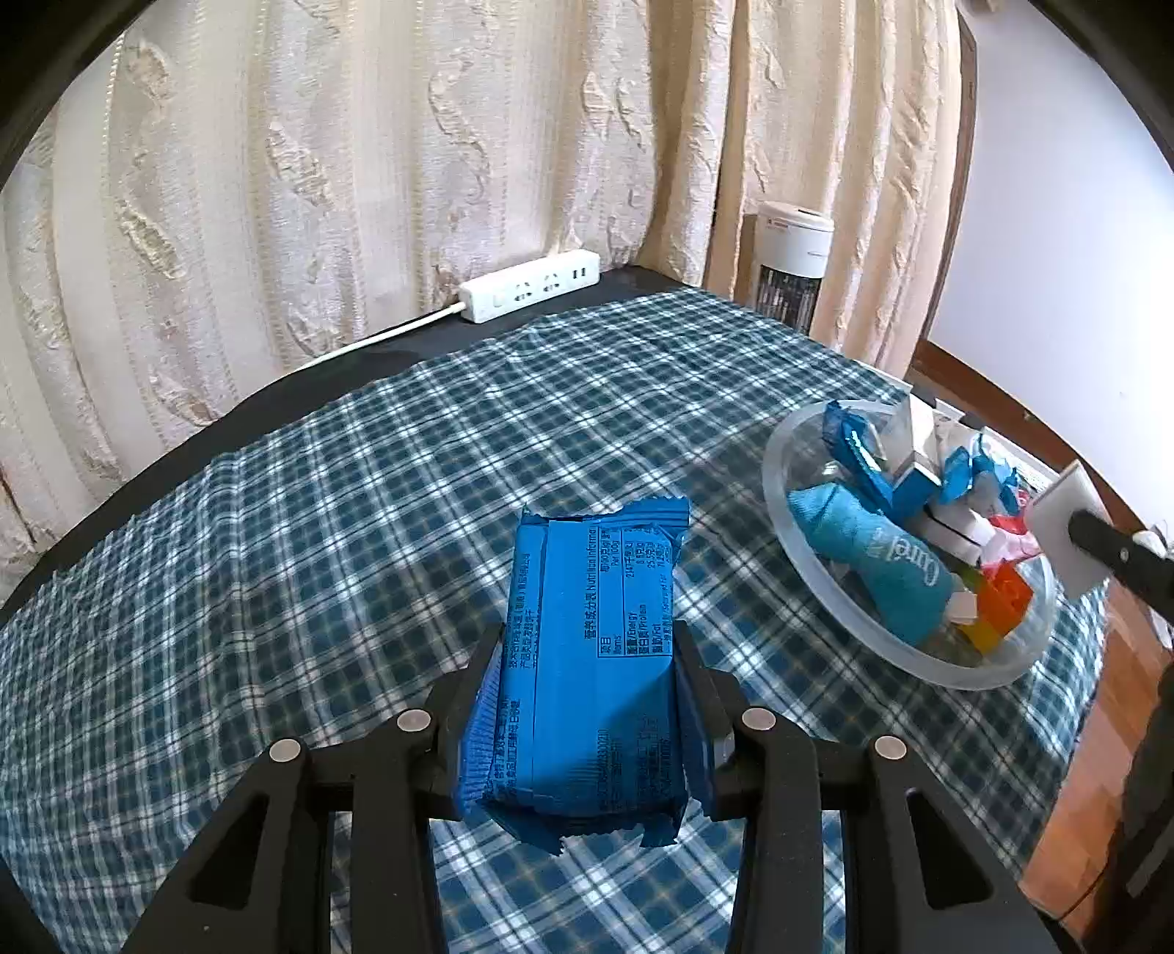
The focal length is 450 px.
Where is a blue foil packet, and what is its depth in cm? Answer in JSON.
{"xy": [588, 740], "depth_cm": 9.4}
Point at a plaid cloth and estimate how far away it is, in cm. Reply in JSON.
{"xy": [332, 564], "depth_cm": 24.0}
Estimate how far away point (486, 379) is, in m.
0.368
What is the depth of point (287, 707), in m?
0.178
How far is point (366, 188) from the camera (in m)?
0.312
